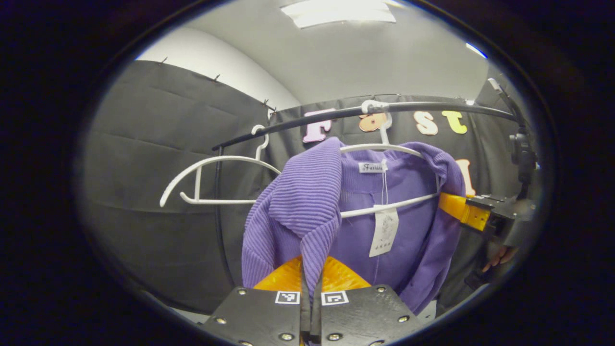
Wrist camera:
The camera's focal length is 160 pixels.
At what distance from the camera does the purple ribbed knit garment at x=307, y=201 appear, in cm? It's 13.5 cm away.
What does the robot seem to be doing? It seems to be handling a piece of clothing on a hanger, perhaps hanging it up or taking it down.
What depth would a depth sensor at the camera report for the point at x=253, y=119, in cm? About 124.1 cm from the camera.
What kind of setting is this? A clothes rack in front of black curtains
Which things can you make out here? Purple garment, white hangers, black rail, paper tag, colourful letters, grippers
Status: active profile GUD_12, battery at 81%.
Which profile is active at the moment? The active profile is GUD_12.
